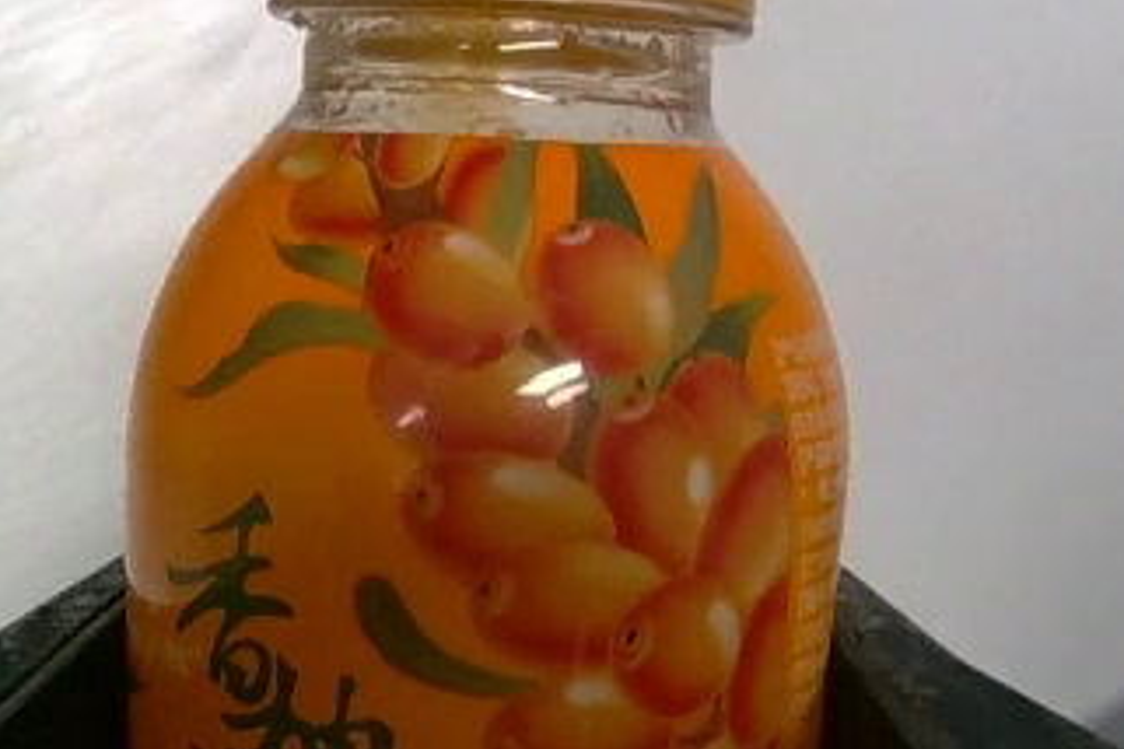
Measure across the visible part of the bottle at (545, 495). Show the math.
Physical size ≈ 5.7 cm
Edges: (132, 483), (843, 505)
Size in the image = √((843 − 132)² + (505 − 483)²) = 711 px
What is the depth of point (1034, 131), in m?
0.30
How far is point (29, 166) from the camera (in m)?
0.24
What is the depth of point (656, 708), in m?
0.10
